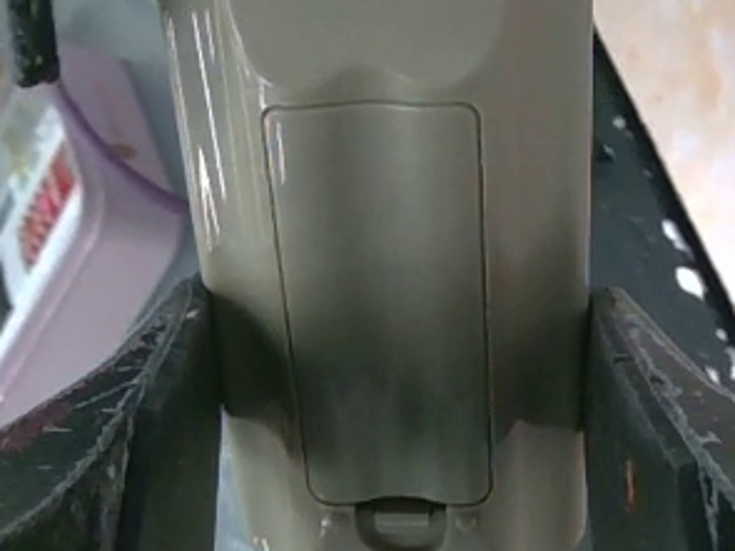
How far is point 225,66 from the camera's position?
117 millimetres

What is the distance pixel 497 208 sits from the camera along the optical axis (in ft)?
0.398

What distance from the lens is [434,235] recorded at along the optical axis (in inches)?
4.80

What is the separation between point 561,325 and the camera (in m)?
0.132

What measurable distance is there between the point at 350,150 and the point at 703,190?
0.237 metres

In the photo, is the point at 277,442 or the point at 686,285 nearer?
the point at 277,442

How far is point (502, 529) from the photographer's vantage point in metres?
0.144

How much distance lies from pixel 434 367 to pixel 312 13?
44 millimetres

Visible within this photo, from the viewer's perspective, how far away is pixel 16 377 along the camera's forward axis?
23.69 inches

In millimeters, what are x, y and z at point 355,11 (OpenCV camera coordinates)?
(-1, -28, 111)

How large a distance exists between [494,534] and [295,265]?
0.153 ft

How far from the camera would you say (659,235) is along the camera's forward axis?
33.9 cm

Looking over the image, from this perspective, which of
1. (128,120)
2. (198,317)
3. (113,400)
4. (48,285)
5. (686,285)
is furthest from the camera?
(128,120)

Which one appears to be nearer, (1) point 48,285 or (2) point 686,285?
(2) point 686,285

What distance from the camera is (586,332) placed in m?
0.134

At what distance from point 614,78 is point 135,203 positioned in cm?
28.8

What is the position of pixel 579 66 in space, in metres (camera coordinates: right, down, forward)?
(0.024, -0.024, 0.119)

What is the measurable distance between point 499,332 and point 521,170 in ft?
0.066

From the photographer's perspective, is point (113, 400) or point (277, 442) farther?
point (277, 442)

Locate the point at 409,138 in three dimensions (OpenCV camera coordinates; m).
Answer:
(0.005, -0.015, 0.117)

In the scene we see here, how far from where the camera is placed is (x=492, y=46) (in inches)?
4.42

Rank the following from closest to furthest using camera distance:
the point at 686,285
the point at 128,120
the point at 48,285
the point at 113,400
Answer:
the point at 113,400 < the point at 686,285 < the point at 48,285 < the point at 128,120
